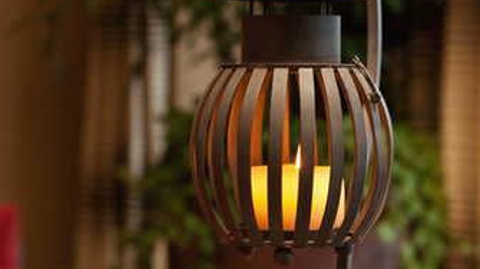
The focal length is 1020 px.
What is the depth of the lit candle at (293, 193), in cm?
96.6
